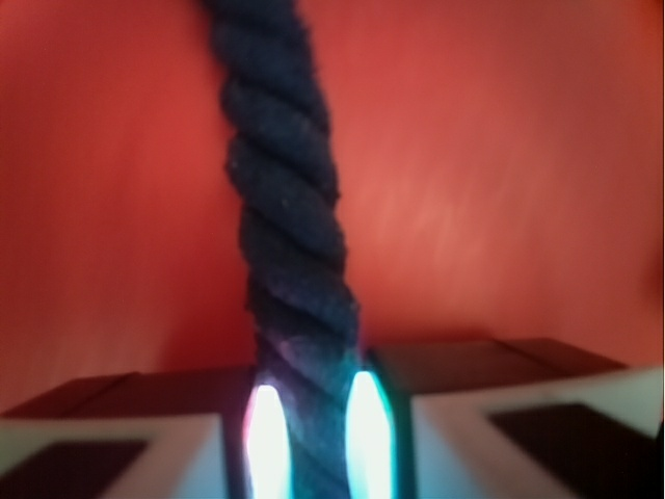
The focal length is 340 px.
the surface at [643, 272] camera range: 7 centimeters.
the surface at [452, 225] z-depth: 7 centimeters.
the surface at [67, 217] depth from viewpoint: 7 centimeters.
3D dist the surface at [470, 334] to the surface at [396, 30]: 6 centimeters.
depth to the surface at [396, 30]: 7 centimeters.
distance camera to the surface at [27, 244]: 7 centimeters.
estimated 3D distance, the surface at [27, 244] to the surface at [643, 272]: 14 centimeters.
depth reading for the surface at [168, 218]: 7 centimeters.
